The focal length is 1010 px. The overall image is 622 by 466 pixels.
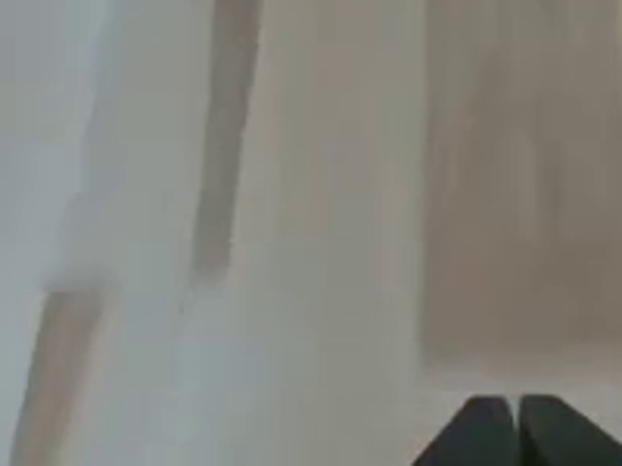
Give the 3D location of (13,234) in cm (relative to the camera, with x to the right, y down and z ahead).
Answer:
(-7.0, 0.1, 25.0)

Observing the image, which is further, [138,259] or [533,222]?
[138,259]

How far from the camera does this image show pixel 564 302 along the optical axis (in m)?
0.199

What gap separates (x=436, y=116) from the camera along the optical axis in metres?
0.232

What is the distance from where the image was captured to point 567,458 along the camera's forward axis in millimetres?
86

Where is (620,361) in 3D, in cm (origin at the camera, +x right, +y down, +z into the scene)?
(6.0, 2.5, 18.9)

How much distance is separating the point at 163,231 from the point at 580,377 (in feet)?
0.333

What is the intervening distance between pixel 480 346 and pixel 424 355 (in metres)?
0.011

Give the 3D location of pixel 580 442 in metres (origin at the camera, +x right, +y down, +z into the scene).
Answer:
(0.025, 0.019, 0.090)

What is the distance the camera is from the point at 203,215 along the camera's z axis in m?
0.237

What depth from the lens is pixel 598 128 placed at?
0.217 metres

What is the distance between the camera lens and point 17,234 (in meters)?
0.250

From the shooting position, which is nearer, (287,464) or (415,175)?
(287,464)

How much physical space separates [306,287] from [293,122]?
45 mm

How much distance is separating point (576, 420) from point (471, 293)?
0.110 meters

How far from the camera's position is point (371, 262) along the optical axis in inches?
8.54

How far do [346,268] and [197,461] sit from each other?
5.0 cm

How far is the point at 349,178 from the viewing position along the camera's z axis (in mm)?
230

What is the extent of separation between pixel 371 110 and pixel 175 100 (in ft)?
0.169

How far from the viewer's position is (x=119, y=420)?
215 millimetres
